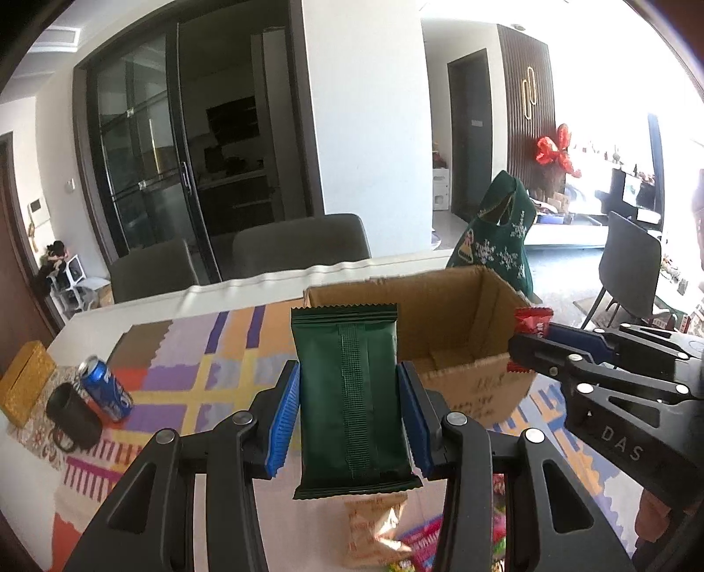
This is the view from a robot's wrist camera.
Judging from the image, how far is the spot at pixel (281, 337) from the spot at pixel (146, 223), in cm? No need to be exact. 155 centimeters
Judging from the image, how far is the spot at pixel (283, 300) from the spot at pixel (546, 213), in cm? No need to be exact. 236 centimeters
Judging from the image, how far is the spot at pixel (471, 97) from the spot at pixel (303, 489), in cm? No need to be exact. 369 centimeters
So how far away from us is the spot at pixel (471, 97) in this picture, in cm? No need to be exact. 234 centimeters
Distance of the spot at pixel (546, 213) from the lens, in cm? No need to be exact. 181 centimeters
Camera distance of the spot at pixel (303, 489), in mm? 91 millimeters
